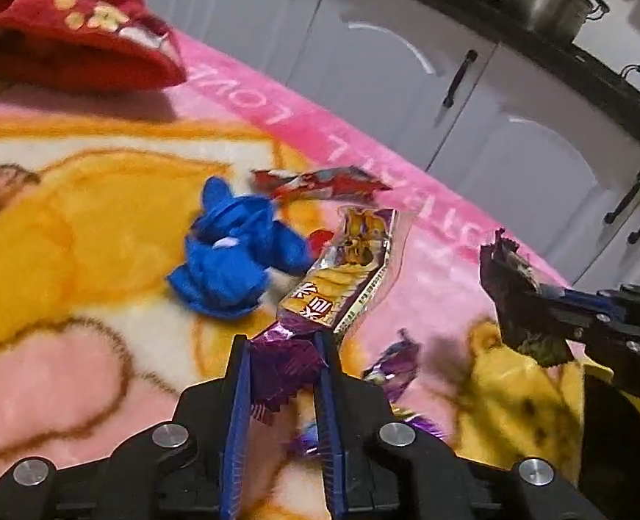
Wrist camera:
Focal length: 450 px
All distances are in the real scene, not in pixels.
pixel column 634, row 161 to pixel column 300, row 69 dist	74.7 centimetres
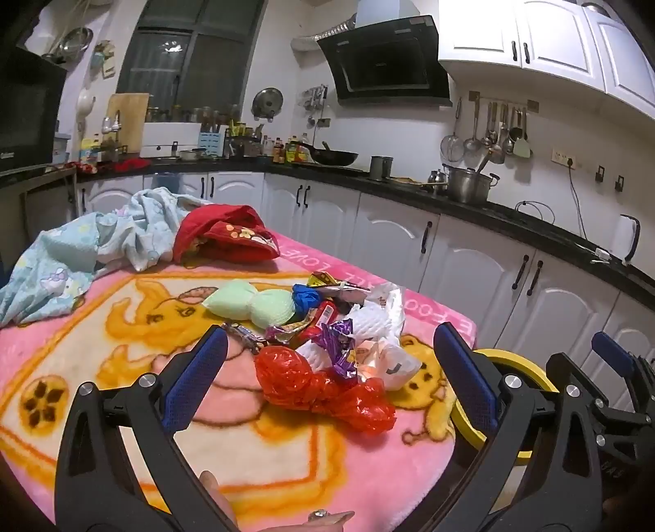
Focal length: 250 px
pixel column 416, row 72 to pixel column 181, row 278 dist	156.1 centimetres
